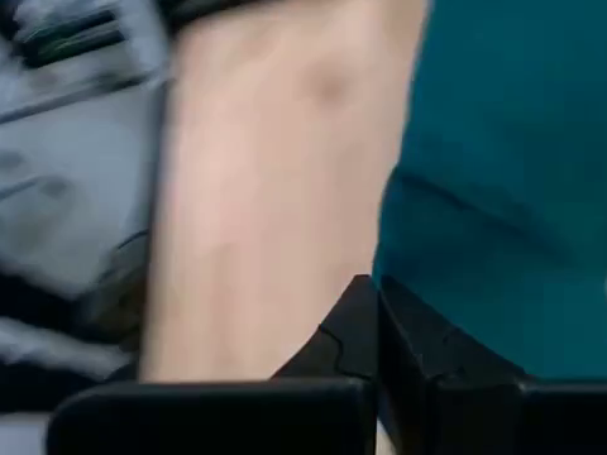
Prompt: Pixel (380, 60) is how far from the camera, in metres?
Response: roughly 0.47 m

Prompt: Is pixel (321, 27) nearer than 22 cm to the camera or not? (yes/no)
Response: no

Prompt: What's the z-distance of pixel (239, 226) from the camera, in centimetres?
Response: roughly 45 cm

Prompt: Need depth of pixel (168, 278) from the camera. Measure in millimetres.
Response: roughly 456 mm

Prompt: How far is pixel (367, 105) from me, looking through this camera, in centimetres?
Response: roughly 45 cm

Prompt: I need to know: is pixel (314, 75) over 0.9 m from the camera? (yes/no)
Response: no

